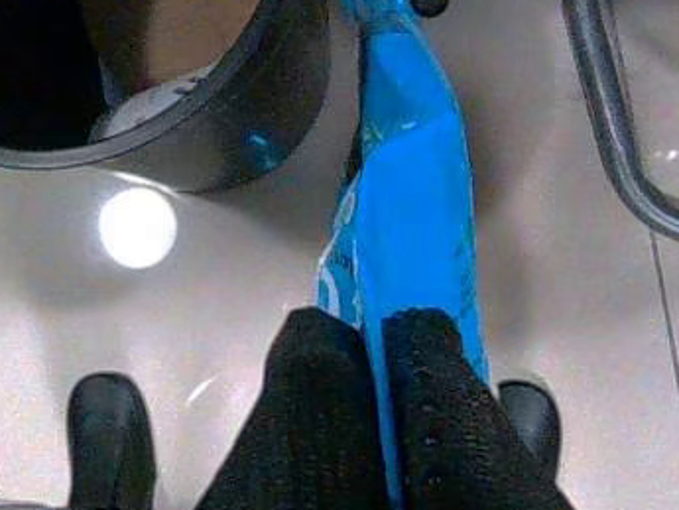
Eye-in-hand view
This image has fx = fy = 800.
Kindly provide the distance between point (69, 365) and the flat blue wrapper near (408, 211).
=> about 23.1 inches
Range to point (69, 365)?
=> about 25.4 inches
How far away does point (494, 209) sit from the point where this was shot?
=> about 24.1 inches
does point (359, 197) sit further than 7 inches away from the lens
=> no
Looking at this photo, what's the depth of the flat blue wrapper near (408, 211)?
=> about 4.5 inches
